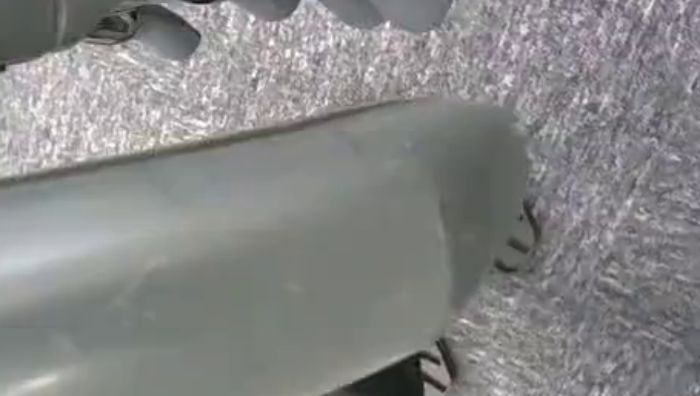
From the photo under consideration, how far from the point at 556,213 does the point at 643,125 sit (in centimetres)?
10.6

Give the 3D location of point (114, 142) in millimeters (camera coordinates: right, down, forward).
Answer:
(-314, -74, 859)

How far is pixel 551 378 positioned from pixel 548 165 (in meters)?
0.21

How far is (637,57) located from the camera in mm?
575

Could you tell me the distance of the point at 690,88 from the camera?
0.56 m

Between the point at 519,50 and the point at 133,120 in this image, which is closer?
the point at 519,50

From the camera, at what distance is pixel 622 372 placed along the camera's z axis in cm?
65.4

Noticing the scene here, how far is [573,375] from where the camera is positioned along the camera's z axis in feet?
2.22

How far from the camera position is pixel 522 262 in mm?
665

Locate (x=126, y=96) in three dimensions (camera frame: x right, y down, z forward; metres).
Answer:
(-0.288, -0.131, 0.831)

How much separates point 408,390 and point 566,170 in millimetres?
325

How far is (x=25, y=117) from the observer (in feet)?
3.03

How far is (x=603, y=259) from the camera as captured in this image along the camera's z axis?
632 millimetres

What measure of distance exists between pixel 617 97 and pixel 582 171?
7.0 centimetres

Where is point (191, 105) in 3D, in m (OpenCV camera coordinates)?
(-0.193, -0.112, 0.792)

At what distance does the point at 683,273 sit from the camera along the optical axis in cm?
60.6

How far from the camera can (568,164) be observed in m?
0.62

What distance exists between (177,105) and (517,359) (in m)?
0.48

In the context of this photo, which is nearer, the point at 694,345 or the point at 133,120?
the point at 694,345
